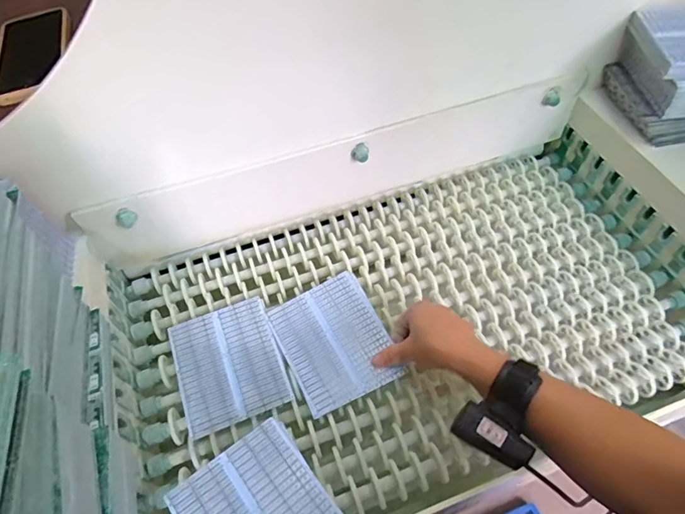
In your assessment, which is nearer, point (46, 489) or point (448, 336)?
point (46, 489)

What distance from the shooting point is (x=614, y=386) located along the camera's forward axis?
0.536m

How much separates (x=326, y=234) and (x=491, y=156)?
0.310 meters

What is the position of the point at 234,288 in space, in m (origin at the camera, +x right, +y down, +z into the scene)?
(-0.149, 0.043, 0.640)

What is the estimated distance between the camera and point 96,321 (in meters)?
0.469

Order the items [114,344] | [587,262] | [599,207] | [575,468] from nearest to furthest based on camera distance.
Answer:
[575,468] < [114,344] < [587,262] < [599,207]

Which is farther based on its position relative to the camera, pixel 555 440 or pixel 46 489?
pixel 555 440

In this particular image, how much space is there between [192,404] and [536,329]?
1.392 ft

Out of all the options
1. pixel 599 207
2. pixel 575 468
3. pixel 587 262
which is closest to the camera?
pixel 575 468

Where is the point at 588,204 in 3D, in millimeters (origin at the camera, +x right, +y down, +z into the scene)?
(379, -81, 716)

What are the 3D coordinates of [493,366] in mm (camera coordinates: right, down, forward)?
(145, 105, 444)

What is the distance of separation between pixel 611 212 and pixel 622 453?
0.406 meters

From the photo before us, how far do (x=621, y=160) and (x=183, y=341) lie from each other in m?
0.626

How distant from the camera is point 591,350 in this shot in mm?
565

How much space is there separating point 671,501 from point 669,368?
238 millimetres

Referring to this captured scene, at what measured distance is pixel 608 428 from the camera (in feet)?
1.301

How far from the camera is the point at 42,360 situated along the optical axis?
13.10 inches

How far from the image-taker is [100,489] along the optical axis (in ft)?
1.133

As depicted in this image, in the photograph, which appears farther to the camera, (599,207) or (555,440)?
(599,207)

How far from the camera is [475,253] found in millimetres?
639

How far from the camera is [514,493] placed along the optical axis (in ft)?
4.128

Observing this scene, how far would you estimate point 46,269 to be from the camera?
1.273 ft

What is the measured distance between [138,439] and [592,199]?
699 mm
